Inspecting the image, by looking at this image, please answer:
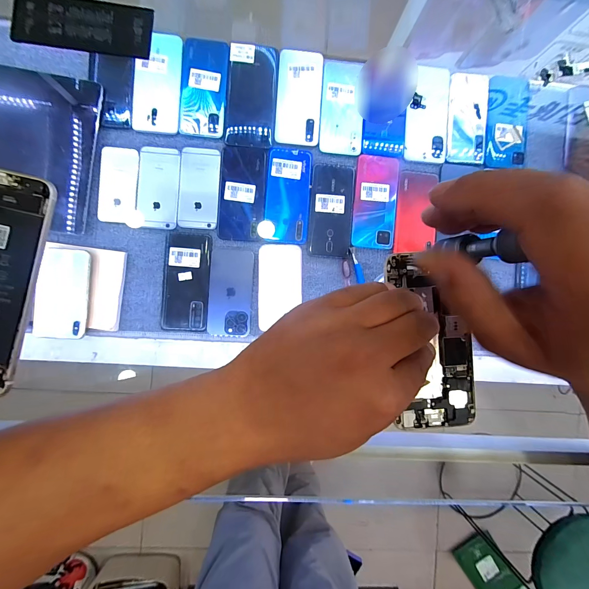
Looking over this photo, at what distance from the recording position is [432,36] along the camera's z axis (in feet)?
4.341

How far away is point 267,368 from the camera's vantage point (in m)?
0.166

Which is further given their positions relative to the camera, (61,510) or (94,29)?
(94,29)

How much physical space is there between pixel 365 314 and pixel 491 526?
1460 mm

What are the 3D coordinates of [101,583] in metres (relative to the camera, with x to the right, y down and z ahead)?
(-0.682, 1.017, 1.004)

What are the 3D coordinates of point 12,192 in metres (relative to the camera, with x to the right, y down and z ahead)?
(-0.202, -0.073, 0.204)

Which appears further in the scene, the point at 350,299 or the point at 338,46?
the point at 338,46

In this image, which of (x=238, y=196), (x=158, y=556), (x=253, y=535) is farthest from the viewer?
(x=158, y=556)

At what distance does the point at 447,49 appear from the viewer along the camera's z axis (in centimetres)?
137.5

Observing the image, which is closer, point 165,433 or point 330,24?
point 165,433

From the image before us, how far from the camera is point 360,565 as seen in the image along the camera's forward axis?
1121mm

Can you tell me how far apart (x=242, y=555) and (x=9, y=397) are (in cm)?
50.5

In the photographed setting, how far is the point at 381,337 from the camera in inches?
6.41

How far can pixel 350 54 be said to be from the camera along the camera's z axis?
0.490 metres

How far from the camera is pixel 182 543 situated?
3.533 ft

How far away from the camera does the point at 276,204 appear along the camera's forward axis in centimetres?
48.6

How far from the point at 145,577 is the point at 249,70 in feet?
5.123

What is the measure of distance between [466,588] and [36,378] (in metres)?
1.659

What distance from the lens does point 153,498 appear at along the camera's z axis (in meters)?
0.152

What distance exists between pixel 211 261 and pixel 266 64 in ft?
1.141

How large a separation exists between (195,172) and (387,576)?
1534 millimetres

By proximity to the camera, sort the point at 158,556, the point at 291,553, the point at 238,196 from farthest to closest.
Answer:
the point at 158,556 > the point at 291,553 > the point at 238,196

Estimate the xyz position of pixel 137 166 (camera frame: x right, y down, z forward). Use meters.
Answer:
(-0.258, -0.211, 0.468)
